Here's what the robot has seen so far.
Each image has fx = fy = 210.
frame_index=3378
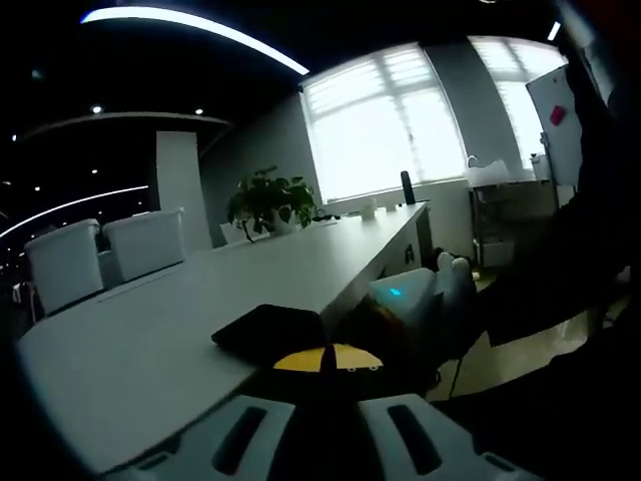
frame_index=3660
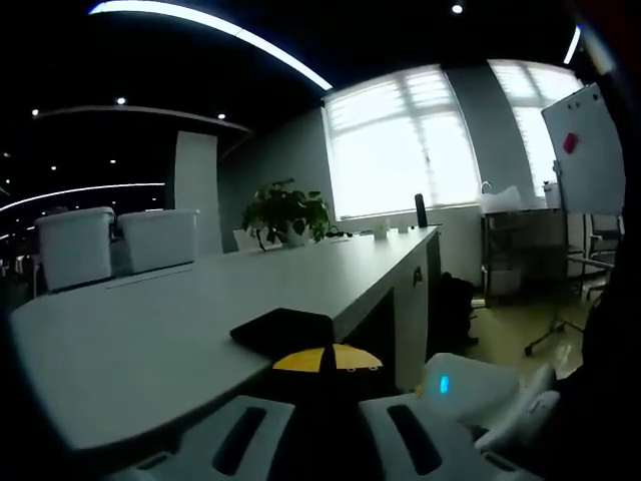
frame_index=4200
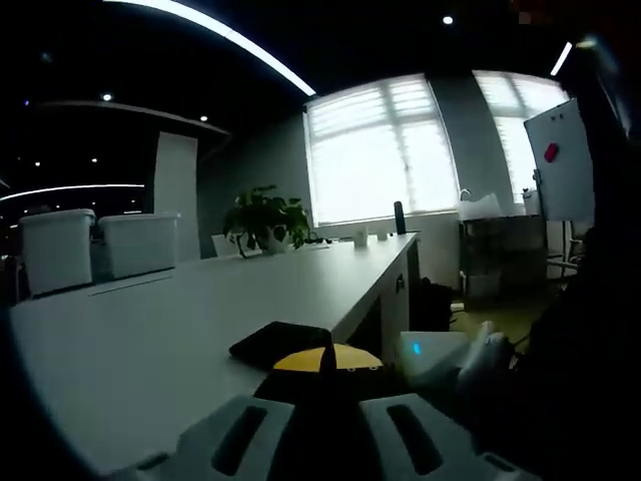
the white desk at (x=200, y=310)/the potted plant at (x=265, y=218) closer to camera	The white desk.
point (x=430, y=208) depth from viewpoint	2.02 metres.
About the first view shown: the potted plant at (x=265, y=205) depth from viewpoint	0.89 metres.
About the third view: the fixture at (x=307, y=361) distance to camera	0.09 metres.
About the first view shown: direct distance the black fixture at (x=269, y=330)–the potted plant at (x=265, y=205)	0.84 metres.
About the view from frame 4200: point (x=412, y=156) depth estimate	2.04 metres.
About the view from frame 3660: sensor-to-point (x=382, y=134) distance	2.17 metres.
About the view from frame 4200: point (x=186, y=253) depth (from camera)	2.53 metres.
